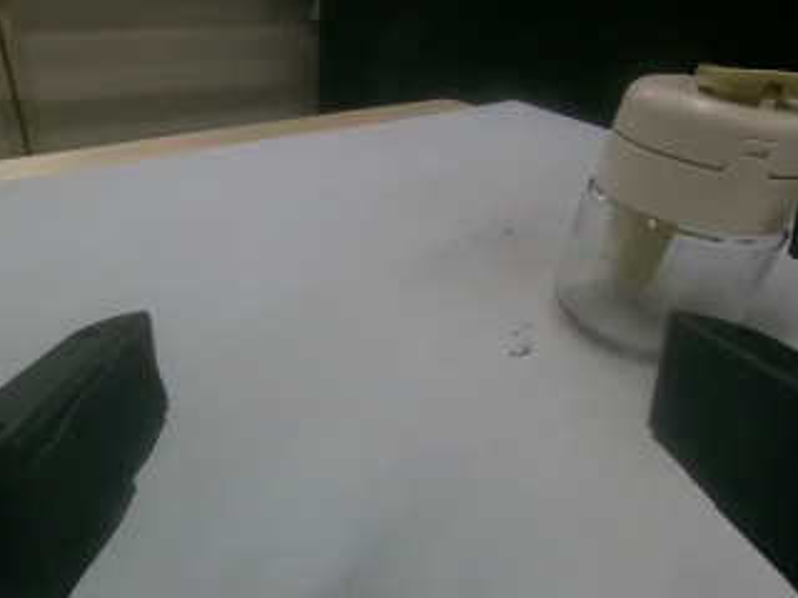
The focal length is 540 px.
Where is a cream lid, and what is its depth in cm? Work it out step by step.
Pixel: (721, 138)
Edge pixels: (708, 229), (728, 69)
Span in pixels = √((728 - 708)² + (229 - 69)²) = 161 px
Real span ≈ 6.2 cm
Distance from the camera = focal length · real span / span in pixels = 540 · 6.2 / 161 = 20.8 cm
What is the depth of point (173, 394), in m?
0.213
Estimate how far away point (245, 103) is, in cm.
166.5
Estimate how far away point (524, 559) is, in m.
0.169
